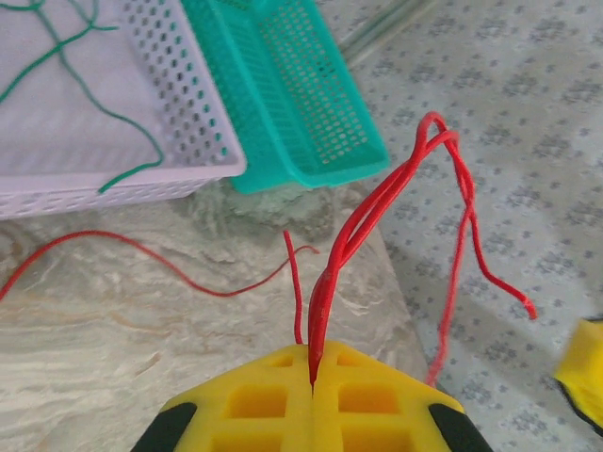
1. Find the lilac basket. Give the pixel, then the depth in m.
(188,104), 0.350 meters
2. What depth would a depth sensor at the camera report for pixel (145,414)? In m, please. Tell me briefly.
The depth is 0.267 meters.
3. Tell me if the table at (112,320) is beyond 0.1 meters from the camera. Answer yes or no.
Yes.
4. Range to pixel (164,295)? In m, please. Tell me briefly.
Approximately 0.314 meters.
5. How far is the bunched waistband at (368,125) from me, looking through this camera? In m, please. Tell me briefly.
I don't see any bunched waistband in this image.
